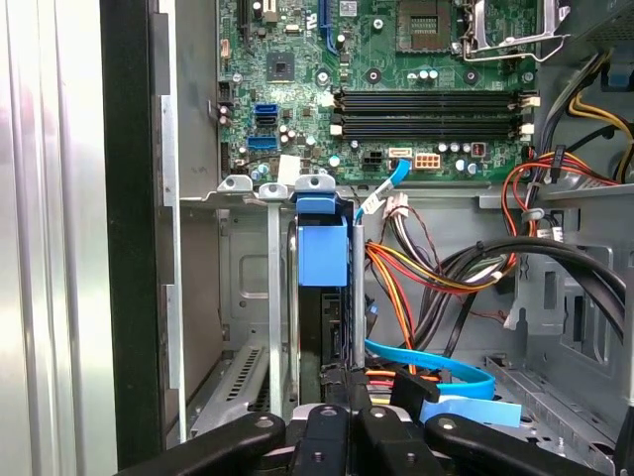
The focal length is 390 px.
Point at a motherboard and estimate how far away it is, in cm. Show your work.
Pixel: (340, 88)
Edge pixels: (219, 92), (533, 92)
Size in the image = 533 - 219 = 314 px
True size ≈ 23.4 cm
Distance from the camera = focal length × true size / size in the image = 390 × 23.4 / 314 = 29.1 cm
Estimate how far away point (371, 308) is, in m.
0.310
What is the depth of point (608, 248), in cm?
22.2
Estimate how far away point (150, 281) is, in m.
0.155
